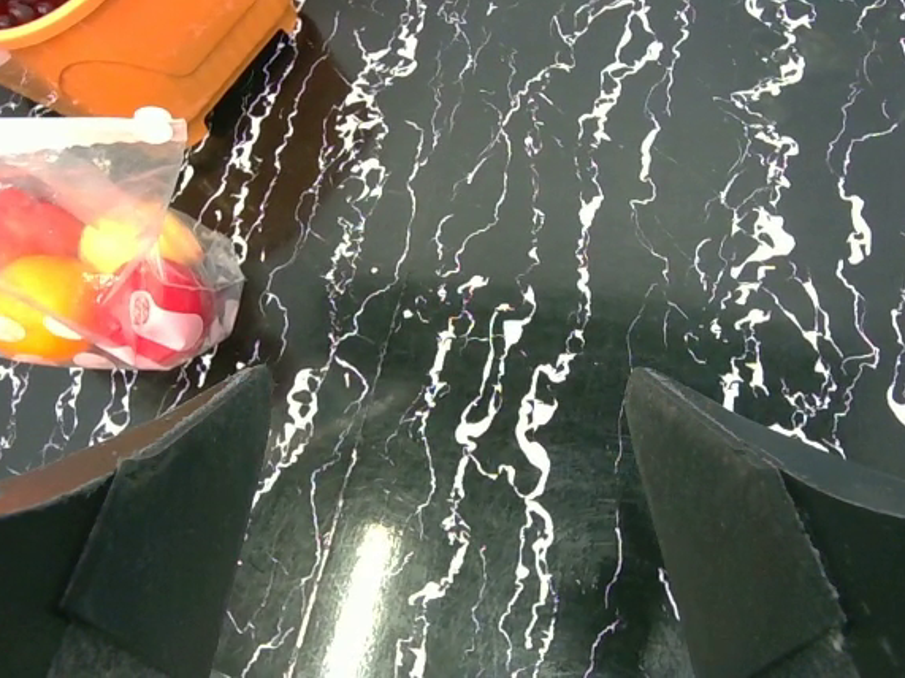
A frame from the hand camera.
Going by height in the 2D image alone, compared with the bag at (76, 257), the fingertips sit lower.
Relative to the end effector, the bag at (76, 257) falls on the left.
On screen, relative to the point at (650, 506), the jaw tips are higher.
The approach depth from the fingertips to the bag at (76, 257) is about 17.6 centimetres.
